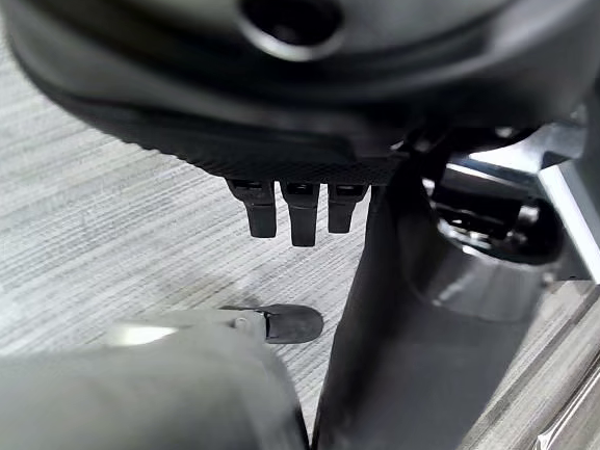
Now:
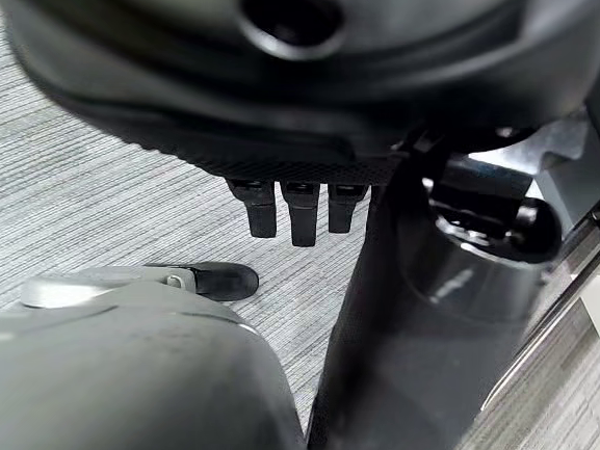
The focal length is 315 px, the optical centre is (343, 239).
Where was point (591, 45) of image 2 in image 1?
on the gripper
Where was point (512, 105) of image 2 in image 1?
on the gripper
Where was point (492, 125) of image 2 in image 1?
on the gripper
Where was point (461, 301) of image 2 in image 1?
on the gripper
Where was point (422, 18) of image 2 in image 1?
on the gripper
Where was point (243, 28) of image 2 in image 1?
on the gripper
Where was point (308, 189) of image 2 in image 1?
on the gripper
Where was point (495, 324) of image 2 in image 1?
on the gripper
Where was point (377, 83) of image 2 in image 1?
on the gripper
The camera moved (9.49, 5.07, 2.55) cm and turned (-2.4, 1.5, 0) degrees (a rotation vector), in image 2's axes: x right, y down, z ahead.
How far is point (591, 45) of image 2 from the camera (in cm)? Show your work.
Same point in image 1: it moves with the camera, so can't triangulate
Depth ≈ 4.6 cm
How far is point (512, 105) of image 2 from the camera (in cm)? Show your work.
Same point in image 1: it moves with the camera, so can't triangulate
Depth ≈ 5.2 cm
